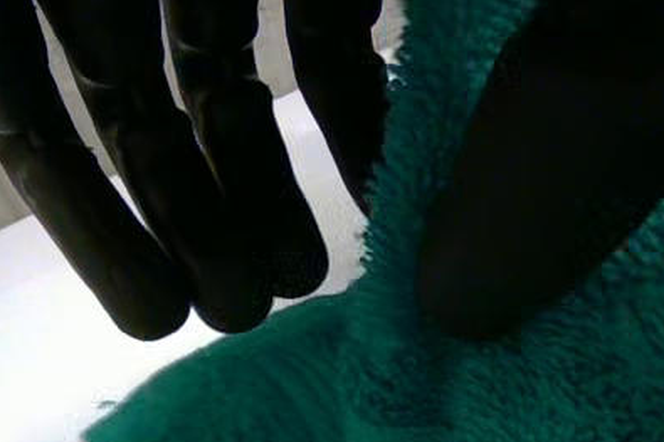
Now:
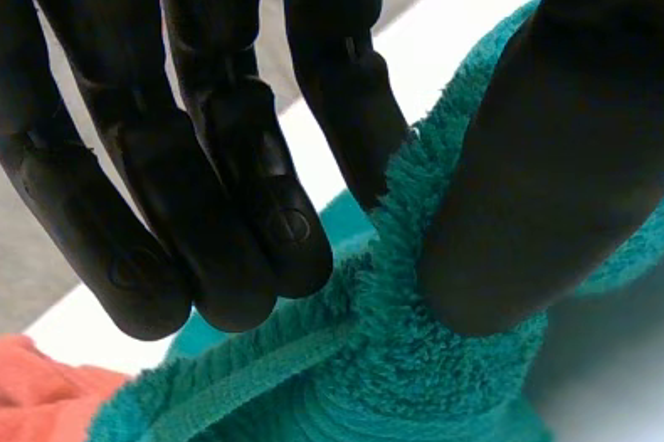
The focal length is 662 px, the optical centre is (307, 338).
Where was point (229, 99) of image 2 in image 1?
moved
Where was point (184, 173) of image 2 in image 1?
moved
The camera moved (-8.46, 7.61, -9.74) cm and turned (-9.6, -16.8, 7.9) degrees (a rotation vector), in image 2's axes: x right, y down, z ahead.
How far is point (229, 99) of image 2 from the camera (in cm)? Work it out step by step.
In image 1: it moved, so can't triangulate
Estimated depth: about 13.3 cm
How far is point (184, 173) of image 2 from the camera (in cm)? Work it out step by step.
In image 1: it moved, so can't triangulate
Estimated depth: about 12.3 cm
